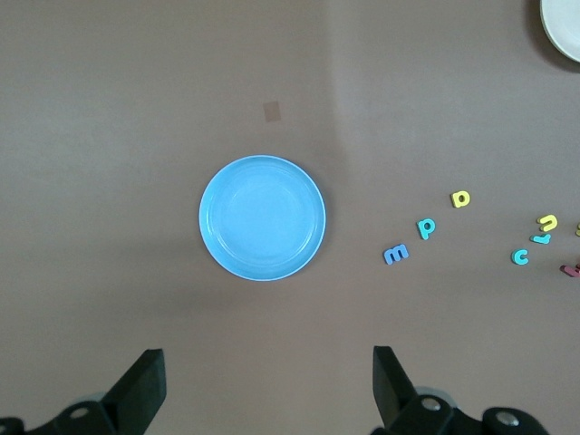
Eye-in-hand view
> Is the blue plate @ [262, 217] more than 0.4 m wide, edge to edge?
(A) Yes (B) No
(B)
